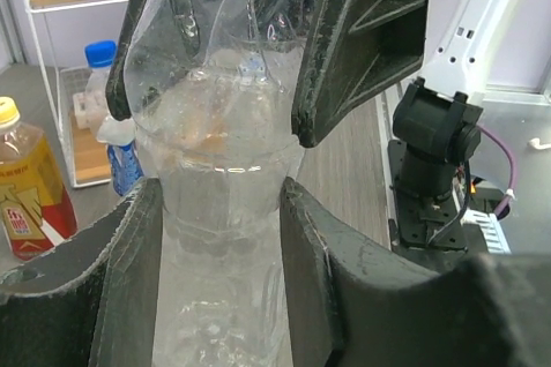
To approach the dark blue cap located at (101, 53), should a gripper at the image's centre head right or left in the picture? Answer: left
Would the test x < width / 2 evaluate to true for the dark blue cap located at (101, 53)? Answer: yes
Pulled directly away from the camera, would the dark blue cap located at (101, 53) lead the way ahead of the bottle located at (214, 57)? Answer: yes
